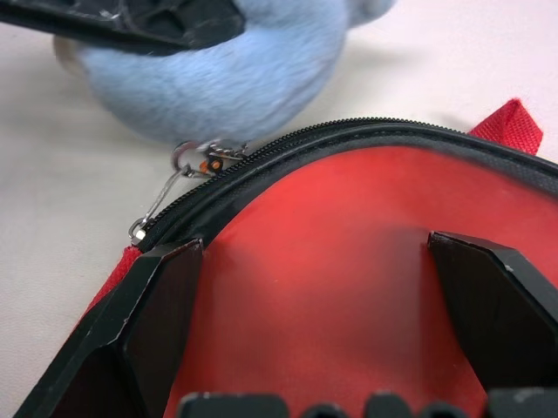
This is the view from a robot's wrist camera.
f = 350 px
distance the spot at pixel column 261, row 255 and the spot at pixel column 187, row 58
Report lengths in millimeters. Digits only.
58
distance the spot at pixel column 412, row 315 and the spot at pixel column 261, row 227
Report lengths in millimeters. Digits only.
48
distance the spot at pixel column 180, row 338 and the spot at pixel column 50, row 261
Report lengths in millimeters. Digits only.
77
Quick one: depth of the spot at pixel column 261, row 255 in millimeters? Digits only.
99
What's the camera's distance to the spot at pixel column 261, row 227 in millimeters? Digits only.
101
